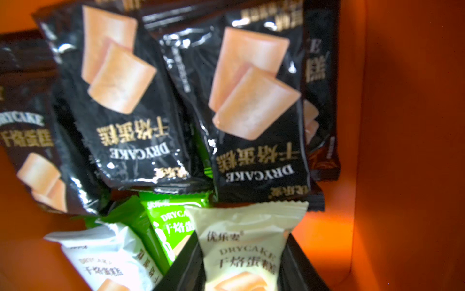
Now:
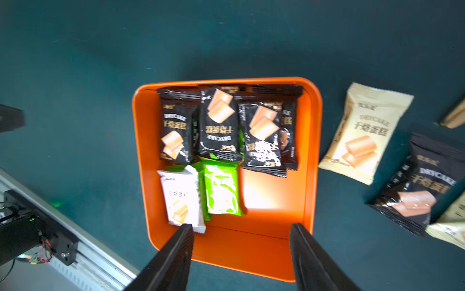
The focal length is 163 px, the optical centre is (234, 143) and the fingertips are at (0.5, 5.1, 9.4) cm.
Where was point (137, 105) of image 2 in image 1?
out of view
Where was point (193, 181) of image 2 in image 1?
[121, 246]
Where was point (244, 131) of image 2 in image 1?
[199, 124]
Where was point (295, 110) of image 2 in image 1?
[333, 31]
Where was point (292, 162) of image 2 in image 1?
[328, 167]
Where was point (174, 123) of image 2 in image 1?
[22, 135]
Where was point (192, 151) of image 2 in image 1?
[97, 188]
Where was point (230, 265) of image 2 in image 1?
out of view
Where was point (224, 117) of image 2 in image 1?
[132, 92]
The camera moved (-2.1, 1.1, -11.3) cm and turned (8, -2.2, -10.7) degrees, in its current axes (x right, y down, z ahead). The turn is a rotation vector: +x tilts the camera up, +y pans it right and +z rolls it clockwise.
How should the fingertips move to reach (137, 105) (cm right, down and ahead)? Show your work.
Same point in image 1: out of view, so can't triangulate
Estimated depth ≈ 17.4 cm
Right of the camera ≈ -10.4 cm
Down from the camera ≈ -3.8 cm
From the fingertips = (right, down, depth) − fingertips = (-10.4, -3.8, 17.4) − (0.5, 5.1, 9.4) = (-10.9, -8.9, 8.0) cm
Between the fingers? no
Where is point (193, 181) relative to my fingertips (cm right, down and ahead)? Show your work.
Same point in image 1: (121, 246)
Lens distortion: small
With the camera's turn undone = (121, 246) rotated by (-8, 2.2, 10.7) degrees = (100, 252)
Parallax in x = 100 − 193 = -93 px
Pixels from centre = 100 − 234 = -134 px
Depth = (focal length × move right − pixels from centre × move ahead) / parallax = (163 × (-2.1) − (-134) × (-11.3)) / (-93) = (-342.3 − 1514.2) / (-93) = -1856.5 / (-93) = 20.0 cm
Right of the camera ≈ -5.0 cm
Down from the camera ≈ 4.3 cm
From the fingertips = (right, down, depth) − fingertips = (-5.0, 4.3, 20.0) − (0.5, 5.1, 9.4) = (-5.5, -0.8, 10.6) cm
Between the fingers? no
